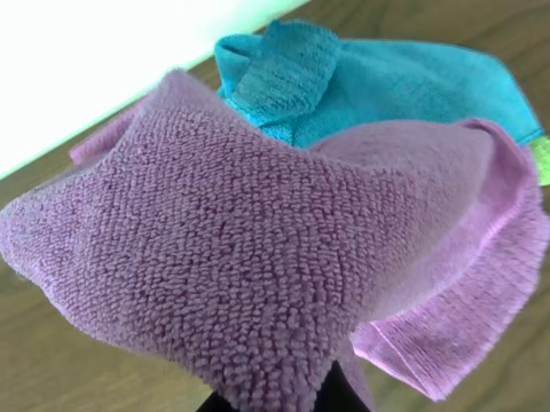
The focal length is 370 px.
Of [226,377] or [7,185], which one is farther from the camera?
[7,185]

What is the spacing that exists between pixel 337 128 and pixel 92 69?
8.89 inches

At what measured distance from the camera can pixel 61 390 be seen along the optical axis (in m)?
0.327

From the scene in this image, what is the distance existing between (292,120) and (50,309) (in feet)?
0.928

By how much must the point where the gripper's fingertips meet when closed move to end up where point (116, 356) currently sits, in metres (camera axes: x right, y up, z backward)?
(-0.137, -0.095, -0.224)

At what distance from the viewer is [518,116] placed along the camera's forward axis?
239mm

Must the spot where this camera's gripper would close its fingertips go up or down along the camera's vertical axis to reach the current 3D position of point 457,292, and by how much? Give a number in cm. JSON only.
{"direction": "down", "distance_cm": 2.3}

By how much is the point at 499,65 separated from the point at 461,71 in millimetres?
32

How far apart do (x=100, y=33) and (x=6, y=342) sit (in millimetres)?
294

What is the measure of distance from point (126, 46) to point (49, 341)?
0.272 m

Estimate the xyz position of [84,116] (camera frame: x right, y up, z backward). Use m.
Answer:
(-0.185, 0.087, -0.361)

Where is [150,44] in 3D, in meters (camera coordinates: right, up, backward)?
(-0.107, 0.140, -0.321)

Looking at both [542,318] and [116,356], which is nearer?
[542,318]

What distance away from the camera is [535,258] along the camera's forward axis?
0.757 feet

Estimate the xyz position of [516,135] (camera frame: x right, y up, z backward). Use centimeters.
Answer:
(15.4, 4.5, -23.2)

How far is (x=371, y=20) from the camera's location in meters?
0.307

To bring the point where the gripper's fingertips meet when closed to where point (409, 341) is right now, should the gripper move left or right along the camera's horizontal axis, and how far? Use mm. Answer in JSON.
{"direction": "right", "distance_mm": 91}

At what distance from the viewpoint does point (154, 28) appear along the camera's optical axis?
0.310 metres

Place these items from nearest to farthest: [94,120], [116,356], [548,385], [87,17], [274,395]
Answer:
[274,395]
[548,385]
[87,17]
[116,356]
[94,120]

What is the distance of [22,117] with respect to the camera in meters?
0.337

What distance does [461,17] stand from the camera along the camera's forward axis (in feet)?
0.947

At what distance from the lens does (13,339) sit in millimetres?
349

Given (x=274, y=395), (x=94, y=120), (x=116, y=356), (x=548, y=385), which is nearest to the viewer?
(x=274, y=395)

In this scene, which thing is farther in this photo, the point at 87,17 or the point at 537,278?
the point at 87,17

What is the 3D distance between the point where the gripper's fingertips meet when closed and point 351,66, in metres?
0.209

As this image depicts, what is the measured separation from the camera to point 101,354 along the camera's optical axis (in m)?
0.323

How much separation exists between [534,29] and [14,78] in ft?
1.341
